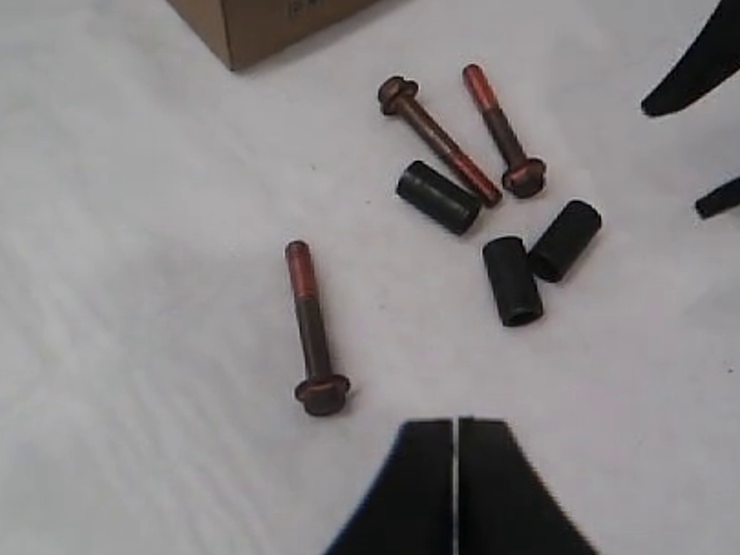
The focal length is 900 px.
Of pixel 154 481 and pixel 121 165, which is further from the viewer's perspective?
pixel 121 165

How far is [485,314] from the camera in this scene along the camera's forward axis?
1.169 feet

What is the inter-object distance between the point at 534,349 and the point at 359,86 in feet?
0.476

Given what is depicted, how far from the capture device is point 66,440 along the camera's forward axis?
0.326 meters

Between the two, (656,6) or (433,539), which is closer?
(433,539)

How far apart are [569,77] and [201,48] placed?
0.555 feet

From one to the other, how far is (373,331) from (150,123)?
13.4 cm

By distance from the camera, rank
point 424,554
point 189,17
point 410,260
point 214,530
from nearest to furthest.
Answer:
1. point 424,554
2. point 214,530
3. point 410,260
4. point 189,17

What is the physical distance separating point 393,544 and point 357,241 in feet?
0.938

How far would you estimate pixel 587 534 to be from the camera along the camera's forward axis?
1.043 ft

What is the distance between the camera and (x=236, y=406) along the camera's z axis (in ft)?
1.096

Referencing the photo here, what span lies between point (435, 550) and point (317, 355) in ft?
0.810

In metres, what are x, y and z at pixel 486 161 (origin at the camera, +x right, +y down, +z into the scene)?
(0.051, -0.051, 0.391)

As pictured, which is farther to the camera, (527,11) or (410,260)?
(527,11)

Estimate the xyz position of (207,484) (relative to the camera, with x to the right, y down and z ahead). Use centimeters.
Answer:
(-5.5, 7.1, 32.0)

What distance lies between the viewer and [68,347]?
0.342m

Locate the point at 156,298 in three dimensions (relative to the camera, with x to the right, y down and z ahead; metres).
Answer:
(-0.081, 0.008, 0.353)

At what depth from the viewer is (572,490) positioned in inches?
12.79

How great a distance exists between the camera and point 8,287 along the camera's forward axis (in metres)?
0.352

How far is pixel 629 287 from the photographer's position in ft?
1.198

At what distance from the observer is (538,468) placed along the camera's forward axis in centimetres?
32.8

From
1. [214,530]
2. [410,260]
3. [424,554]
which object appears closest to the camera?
[424,554]

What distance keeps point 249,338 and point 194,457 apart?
48mm
